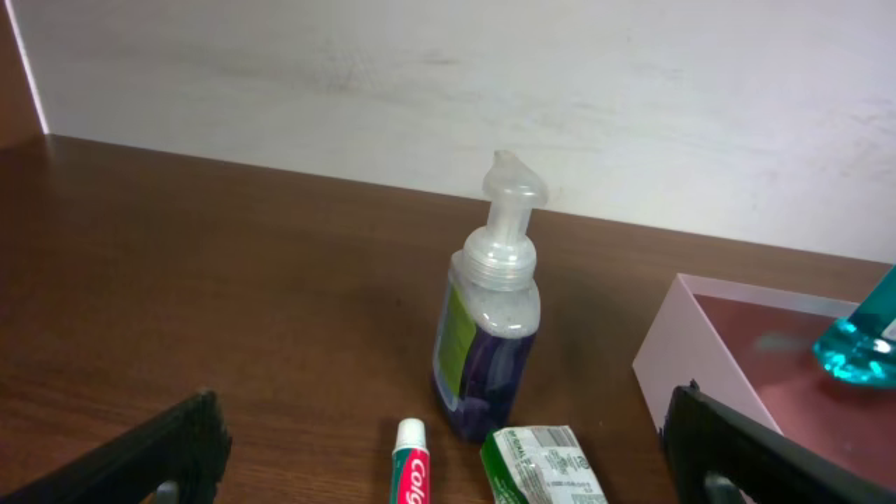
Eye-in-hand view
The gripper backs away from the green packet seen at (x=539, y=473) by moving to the left.
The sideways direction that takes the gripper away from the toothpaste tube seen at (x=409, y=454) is right.
